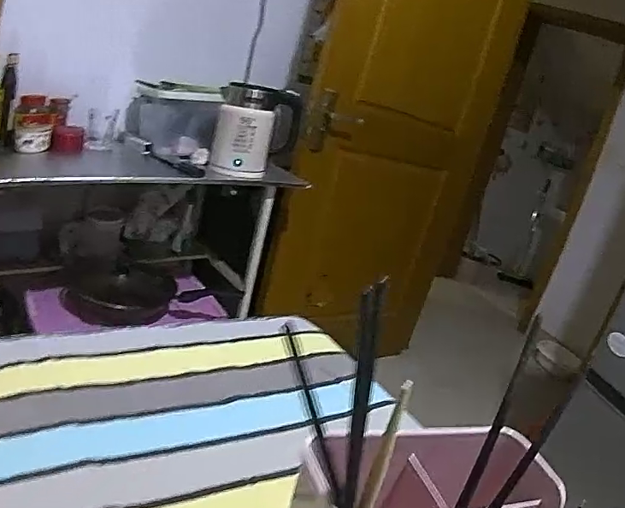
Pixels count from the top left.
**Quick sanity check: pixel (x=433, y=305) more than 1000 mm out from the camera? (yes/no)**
yes

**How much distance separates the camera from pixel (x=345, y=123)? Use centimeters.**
155.2 cm

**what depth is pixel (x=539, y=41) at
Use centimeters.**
319.8 cm

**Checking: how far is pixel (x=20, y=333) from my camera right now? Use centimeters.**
133.0 cm

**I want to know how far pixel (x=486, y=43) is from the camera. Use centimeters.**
173.7 cm

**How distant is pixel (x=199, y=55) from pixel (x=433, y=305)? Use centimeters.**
192.5 cm

